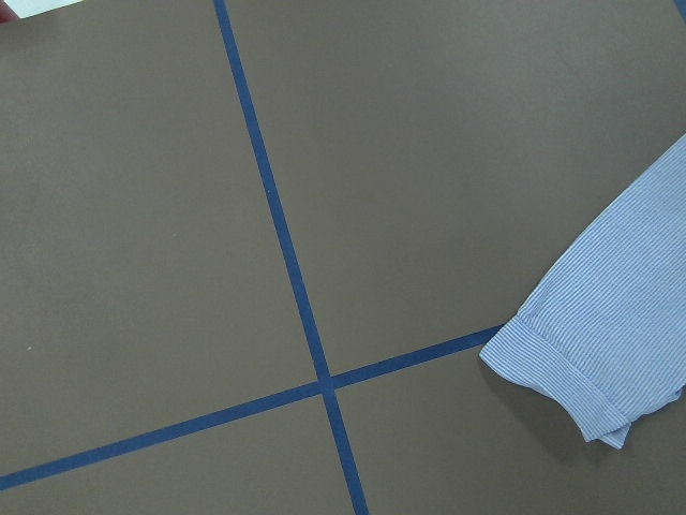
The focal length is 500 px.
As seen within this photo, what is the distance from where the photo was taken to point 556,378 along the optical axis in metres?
0.366

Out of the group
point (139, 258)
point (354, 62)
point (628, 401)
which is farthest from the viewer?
point (354, 62)

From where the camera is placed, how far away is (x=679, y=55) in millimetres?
434

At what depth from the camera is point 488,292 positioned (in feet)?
1.292

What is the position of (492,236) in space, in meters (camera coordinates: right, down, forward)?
(0.120, -0.019, 0.403)

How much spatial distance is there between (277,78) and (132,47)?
13.6 centimetres

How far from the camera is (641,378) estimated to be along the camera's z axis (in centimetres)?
36.7

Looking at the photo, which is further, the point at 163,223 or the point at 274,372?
the point at 163,223

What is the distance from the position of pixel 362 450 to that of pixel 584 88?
1.157 feet

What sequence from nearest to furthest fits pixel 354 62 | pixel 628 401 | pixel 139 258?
pixel 628 401 < pixel 139 258 < pixel 354 62

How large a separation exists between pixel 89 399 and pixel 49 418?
0.033 metres

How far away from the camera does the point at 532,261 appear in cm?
39.8

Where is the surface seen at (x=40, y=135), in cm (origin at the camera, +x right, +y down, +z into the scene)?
(-26.4, -10.9, 43.3)

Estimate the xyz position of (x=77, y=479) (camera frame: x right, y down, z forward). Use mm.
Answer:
(-199, 163, 372)

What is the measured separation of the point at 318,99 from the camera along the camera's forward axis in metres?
0.433

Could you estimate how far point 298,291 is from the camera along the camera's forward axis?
0.397 meters

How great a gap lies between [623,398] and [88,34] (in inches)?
21.29

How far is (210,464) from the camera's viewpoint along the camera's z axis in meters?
0.371

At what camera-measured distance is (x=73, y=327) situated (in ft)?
1.299

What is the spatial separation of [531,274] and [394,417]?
0.510 ft

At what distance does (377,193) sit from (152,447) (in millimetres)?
264

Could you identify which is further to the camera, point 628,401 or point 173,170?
point 173,170

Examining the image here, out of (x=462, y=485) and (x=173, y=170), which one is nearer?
(x=462, y=485)
